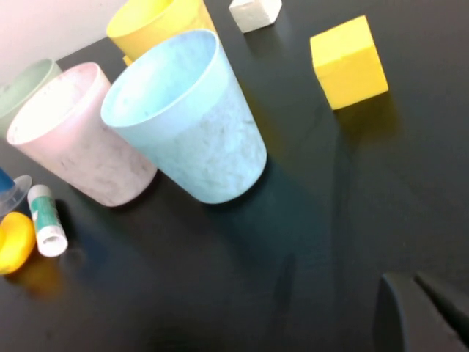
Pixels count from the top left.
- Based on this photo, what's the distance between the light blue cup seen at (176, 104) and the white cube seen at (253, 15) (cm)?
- approximately 19.0 centimeters
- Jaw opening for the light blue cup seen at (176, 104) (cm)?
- approximately 6.2 centimeters
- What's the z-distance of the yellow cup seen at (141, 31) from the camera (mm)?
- approximately 282 millimeters
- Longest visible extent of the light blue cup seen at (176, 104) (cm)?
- approximately 9.4 centimeters
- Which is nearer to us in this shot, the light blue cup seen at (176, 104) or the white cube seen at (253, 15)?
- the light blue cup
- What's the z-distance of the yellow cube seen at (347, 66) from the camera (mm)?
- approximately 236 millimeters
